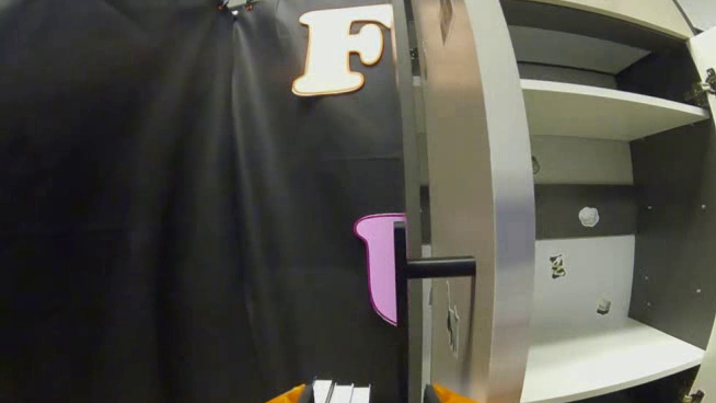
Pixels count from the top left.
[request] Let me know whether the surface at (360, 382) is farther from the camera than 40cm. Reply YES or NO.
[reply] YES.
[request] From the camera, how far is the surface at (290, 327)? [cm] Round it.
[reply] 79cm.
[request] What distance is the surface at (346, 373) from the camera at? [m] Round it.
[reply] 0.78m.
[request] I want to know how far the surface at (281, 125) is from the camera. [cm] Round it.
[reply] 82cm.
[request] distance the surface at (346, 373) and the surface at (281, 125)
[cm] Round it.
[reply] 72cm.
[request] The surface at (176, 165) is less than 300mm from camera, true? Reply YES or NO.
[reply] NO.
